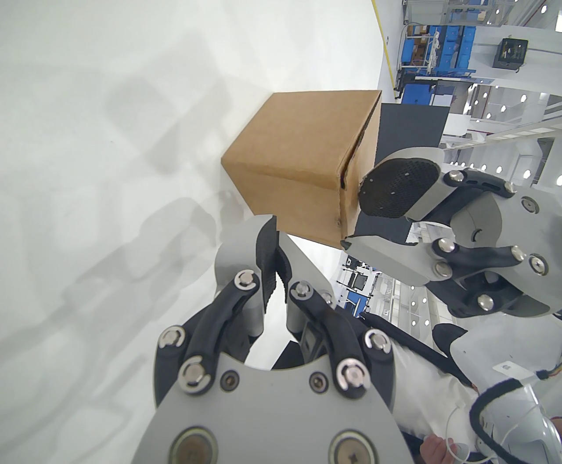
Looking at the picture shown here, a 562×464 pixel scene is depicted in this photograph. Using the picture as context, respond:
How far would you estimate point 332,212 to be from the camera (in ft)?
0.42

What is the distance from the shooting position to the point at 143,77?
0.08 m

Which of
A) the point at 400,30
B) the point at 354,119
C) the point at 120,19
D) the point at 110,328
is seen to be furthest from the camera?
the point at 400,30

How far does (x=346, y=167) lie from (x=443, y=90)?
27.137ft

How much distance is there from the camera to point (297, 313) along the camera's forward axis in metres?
0.08

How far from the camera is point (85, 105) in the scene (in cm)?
7.0

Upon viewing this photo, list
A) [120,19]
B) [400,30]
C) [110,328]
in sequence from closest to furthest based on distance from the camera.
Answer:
[120,19] → [110,328] → [400,30]

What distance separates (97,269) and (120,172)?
43 mm

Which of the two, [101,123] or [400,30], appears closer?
[101,123]

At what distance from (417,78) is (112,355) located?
8038 mm

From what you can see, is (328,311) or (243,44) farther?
(243,44)

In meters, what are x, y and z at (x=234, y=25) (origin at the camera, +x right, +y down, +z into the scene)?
(-0.023, -0.121, 0.114)

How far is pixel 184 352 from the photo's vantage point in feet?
0.22

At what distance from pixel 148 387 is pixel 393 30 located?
18.886 feet

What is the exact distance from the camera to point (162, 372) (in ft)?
0.20

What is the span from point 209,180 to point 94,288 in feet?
0.27

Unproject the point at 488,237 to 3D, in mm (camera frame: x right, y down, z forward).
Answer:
(124, 1, 114)

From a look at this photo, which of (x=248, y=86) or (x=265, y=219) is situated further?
(x=248, y=86)

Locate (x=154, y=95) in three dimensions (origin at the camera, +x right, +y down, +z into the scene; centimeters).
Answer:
(-5.3, -6.2, 9.0)

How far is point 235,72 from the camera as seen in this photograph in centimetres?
12.6

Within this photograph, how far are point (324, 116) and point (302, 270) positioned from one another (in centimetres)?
9.8

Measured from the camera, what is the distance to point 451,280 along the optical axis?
4.21 inches

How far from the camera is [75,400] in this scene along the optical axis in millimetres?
90
